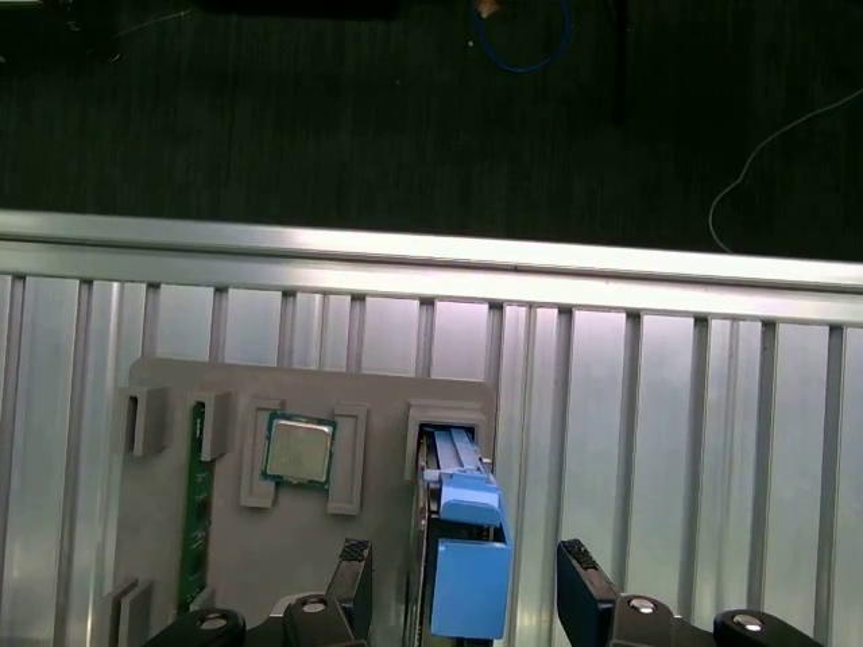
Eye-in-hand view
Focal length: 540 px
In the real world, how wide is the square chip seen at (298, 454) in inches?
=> About 1.4 in across.
